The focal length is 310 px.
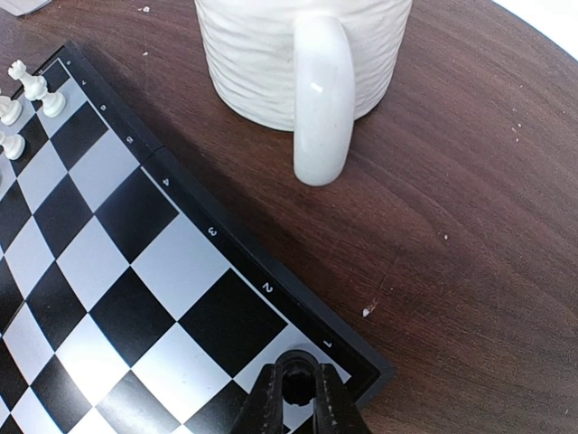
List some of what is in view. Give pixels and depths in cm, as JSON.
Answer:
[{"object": "board", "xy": [135, 270], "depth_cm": 11.6}, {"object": "mug", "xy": [298, 53], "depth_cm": 7.8}]

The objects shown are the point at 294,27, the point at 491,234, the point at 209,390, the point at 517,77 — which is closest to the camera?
the point at 294,27

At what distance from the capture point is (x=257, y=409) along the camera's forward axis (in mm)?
65

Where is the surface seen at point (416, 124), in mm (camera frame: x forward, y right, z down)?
(153, 67, -49)

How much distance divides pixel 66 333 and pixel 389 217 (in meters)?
0.163

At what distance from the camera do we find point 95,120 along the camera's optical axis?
5.32 inches

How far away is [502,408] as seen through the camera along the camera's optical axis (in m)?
0.114

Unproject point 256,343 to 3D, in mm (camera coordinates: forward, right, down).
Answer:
(110, -14, 49)

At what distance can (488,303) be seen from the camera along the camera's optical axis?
129 mm

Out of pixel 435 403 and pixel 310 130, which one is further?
pixel 435 403

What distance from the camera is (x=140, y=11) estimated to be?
18.0 centimetres

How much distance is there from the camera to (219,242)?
0.120 metres

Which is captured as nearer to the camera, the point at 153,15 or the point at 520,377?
the point at 520,377

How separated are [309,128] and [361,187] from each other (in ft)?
0.218

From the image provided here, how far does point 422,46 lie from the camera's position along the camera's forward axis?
169 mm

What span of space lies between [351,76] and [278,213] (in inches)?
3.05

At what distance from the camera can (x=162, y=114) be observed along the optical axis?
6.04 inches

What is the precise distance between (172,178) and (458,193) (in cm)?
13.9
